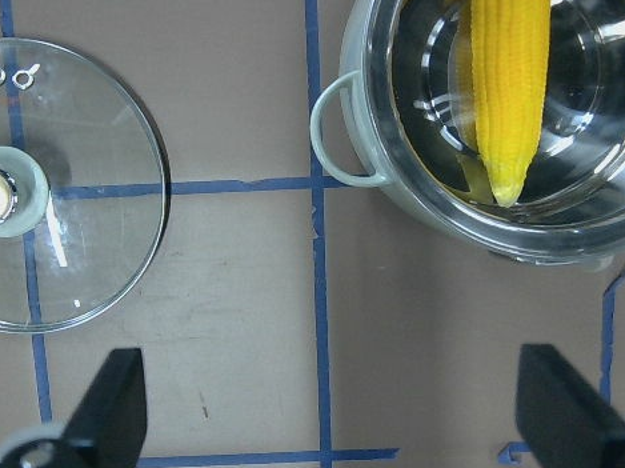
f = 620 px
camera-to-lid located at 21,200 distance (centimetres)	44
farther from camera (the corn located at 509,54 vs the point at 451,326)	point at 451,326
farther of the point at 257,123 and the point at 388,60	point at 257,123
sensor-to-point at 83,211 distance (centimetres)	50
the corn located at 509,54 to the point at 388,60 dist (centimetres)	9
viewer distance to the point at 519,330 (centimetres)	53
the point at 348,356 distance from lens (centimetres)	53
